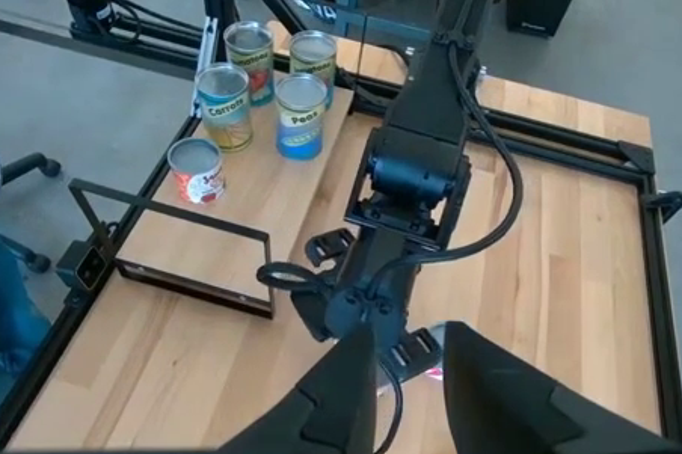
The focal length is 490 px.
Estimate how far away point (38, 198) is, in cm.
163.0
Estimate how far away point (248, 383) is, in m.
0.571
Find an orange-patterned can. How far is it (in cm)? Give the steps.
Position in the image: (195, 157)
Edges: (191, 137), (201, 203)
Size in the image = √((201 - 191)² + (203 - 137)²) = 67 px
True size ≈ 8.5 cm
Distance = focal length · true size / size in the image = 490 · 8.5 / 67 = 62.2 cm
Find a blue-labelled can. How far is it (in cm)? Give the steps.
Position in the image: (302, 89)
Edges: (301, 74), (301, 159)
Size in the image = 159 - 74 = 85 px
True size ≈ 11.4 cm
Distance = focal length · true size / size in the image = 490 · 11.4 / 85 = 65.7 cm
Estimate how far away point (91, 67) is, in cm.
201.7
